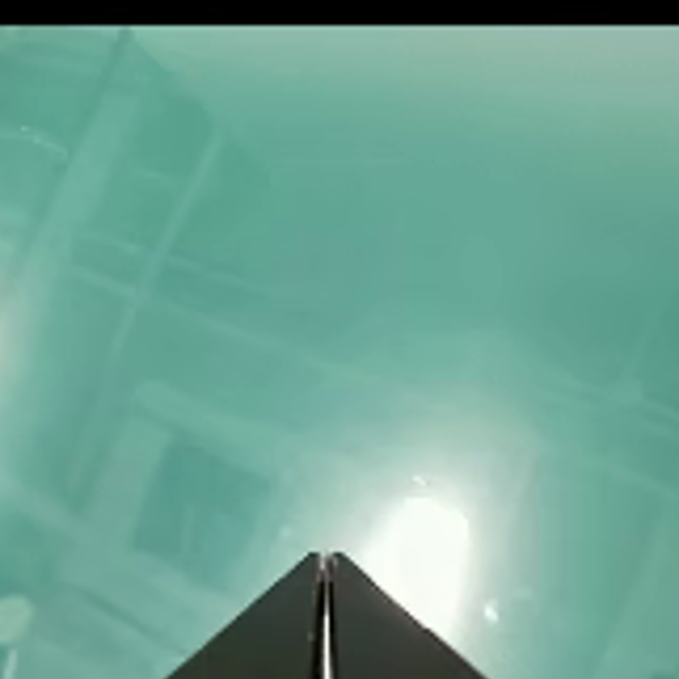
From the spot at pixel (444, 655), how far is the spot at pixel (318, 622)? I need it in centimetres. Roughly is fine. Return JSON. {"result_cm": 2}
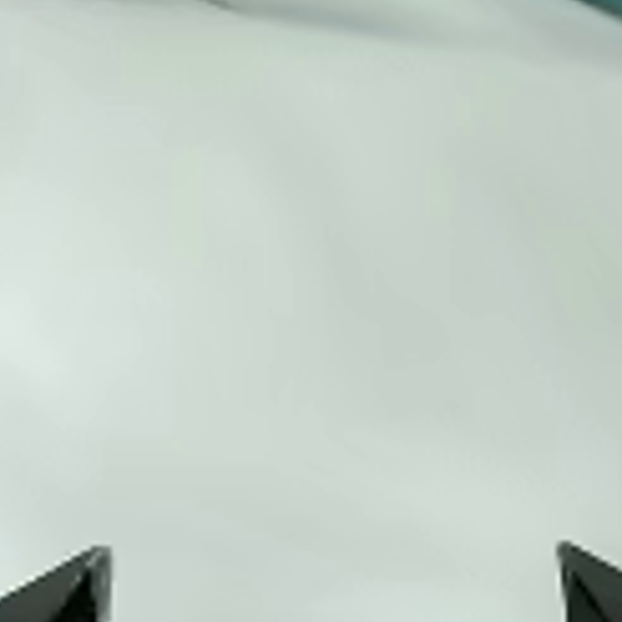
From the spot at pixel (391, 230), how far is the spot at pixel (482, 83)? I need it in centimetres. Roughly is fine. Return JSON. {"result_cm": 4}
